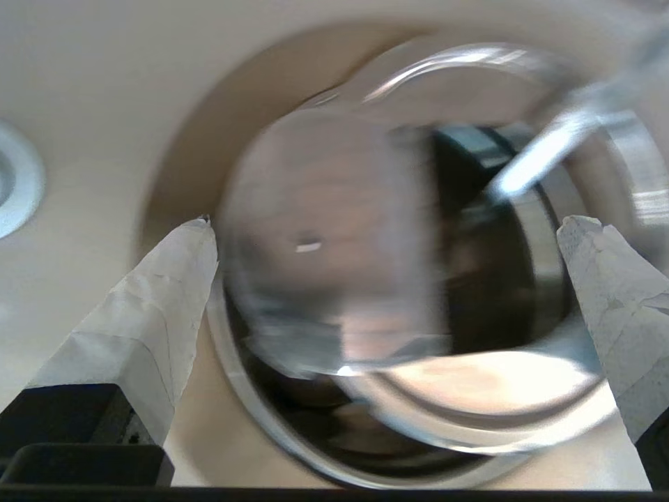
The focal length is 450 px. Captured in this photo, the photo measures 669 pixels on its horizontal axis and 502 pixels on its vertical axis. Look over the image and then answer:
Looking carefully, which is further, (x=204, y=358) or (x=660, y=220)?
(x=660, y=220)

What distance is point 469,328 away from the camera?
26.9 centimetres

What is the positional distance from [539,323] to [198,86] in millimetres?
246

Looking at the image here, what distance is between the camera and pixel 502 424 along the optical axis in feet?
0.850

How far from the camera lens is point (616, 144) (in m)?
0.310

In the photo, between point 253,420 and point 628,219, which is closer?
point 253,420

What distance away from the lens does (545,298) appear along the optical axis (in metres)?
0.284

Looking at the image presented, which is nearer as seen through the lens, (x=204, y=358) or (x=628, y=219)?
(x=204, y=358)

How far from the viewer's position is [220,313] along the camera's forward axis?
237 millimetres

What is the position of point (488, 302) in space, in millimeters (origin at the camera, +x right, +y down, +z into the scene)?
(95, 32, 275)

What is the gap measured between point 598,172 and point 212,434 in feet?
0.955

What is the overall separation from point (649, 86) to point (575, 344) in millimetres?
202

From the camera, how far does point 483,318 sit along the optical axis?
0.272 meters

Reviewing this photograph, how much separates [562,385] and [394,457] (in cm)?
11.4

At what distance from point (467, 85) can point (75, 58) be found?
0.221 metres

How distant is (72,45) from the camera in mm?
239

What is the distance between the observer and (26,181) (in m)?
0.223

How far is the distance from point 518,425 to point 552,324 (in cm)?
6.7

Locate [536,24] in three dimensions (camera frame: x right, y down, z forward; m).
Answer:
(0.136, -0.153, 0.301)

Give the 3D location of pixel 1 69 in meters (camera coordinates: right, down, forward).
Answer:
(-0.165, -0.090, 0.229)

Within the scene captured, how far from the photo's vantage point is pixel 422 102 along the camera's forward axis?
0.274m
